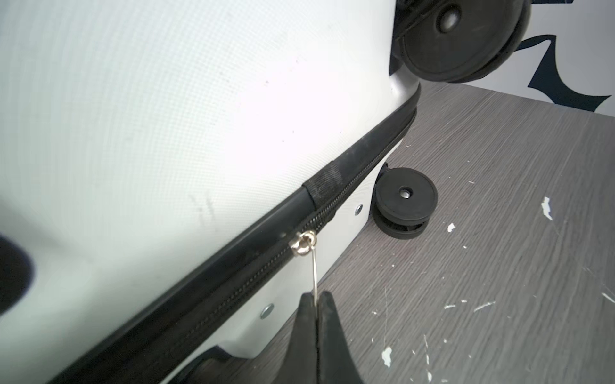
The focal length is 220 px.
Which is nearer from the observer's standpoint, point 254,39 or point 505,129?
point 254,39

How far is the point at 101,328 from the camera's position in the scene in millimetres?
64

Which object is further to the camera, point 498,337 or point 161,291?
point 498,337

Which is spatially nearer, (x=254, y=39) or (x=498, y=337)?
(x=254, y=39)

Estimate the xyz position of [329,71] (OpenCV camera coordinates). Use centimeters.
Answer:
(0.7, -4.8, 9.7)

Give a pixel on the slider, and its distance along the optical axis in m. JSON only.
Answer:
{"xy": [302, 243], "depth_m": 0.108}

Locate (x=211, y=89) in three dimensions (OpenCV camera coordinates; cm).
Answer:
(-3.1, -2.7, 6.5)

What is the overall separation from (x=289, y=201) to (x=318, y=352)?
5.7 cm

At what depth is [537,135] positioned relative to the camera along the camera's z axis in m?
0.33

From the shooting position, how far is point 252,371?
0.16 metres

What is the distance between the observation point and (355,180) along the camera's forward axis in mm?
131

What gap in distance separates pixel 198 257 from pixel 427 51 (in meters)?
0.15

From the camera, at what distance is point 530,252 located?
0.20 metres

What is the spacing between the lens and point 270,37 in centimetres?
7.3

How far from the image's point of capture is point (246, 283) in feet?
0.31

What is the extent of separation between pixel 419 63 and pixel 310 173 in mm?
88

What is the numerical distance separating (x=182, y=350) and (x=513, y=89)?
0.68m

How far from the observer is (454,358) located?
15.3 centimetres
